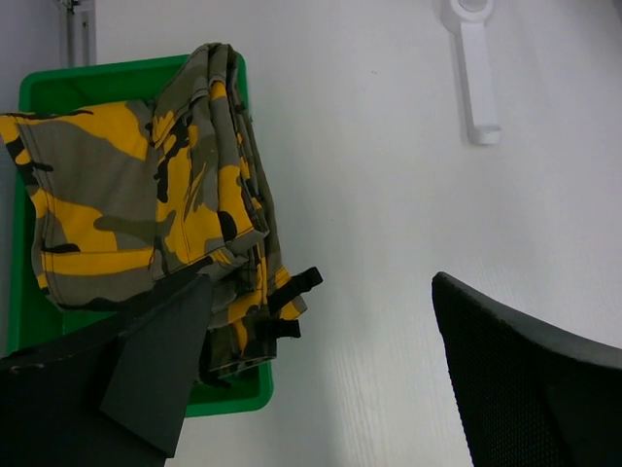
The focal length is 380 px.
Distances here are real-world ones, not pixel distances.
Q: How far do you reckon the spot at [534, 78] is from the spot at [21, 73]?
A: I get 620 mm.
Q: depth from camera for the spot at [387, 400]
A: It's about 393 mm away.
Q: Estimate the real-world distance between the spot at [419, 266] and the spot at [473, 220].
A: I'd say 83 mm.
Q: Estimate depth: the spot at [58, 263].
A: 367 mm, roughly.
